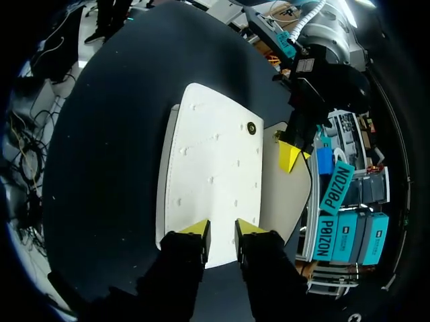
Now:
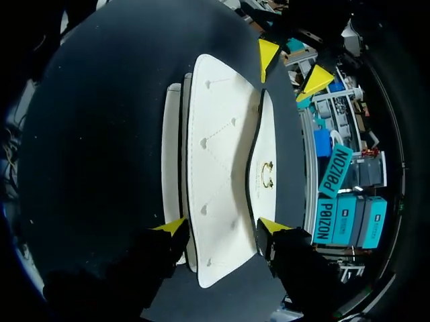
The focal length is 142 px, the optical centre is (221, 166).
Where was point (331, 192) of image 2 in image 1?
[332, 209]
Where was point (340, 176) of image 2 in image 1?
[342, 193]
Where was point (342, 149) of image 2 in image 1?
[344, 166]
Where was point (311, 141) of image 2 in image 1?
[314, 160]
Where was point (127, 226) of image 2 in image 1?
[134, 212]
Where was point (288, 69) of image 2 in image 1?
hidden
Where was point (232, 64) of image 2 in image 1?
[231, 88]
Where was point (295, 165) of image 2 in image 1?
hidden
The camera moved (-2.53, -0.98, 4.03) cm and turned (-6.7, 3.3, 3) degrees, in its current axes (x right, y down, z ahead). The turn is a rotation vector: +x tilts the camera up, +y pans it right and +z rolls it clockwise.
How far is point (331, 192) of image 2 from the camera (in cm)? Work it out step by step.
Same point in image 1: (332, 209)
Lens distortion: too large to triangulate
Depth ≈ 72.1 cm
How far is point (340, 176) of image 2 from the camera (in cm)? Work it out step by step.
Same point in image 1: (342, 193)
Lens distortion: too large to triangulate
Depth ≈ 67.2 cm
